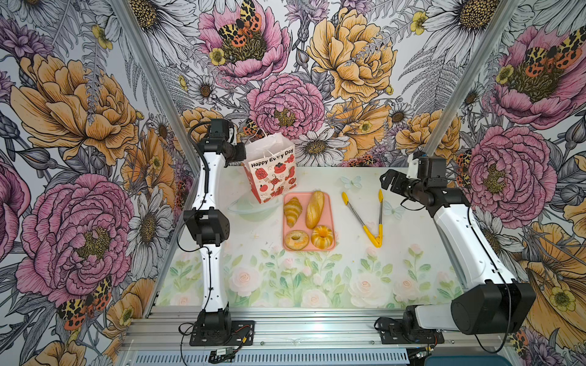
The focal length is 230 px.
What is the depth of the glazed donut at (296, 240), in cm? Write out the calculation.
True size ≈ 9.7 cm
Edges: (284, 240), (308, 240)
Size in the image = 308 − 284 = 24 px
Distance = focal length × true size ÷ size in the image = 230 × 9.7 ÷ 24 = 93.0 cm
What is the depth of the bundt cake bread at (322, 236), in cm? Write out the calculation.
True size ≈ 10.0 cm
Edges: (322, 224), (322, 249)
Size in the image = 249 − 224 = 25 px
Distance = focal length × true size ÷ size in the image = 230 × 10.0 ÷ 25 = 92.0 cm
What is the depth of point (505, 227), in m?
0.759
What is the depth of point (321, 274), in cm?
88.5
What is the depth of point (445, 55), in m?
0.855
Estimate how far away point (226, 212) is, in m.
1.066
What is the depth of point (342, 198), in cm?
110.6
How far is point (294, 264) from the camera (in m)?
0.905
